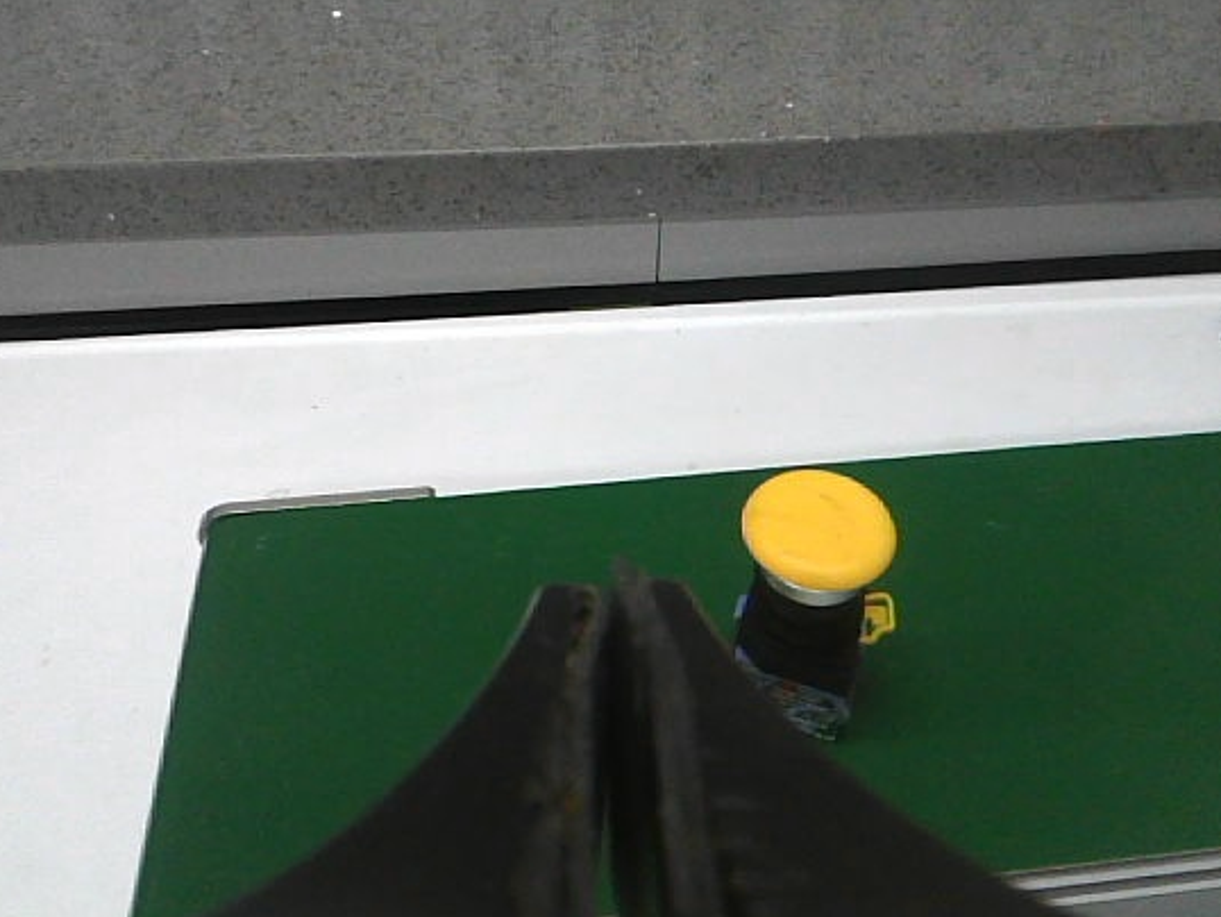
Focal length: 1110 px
How wide must the gripper open to fit around the yellow button? Answer in inches. Leave out the unit. 1.4
Depth to the yellow button, please. Answer in inches. Leave out the unit. 10.5
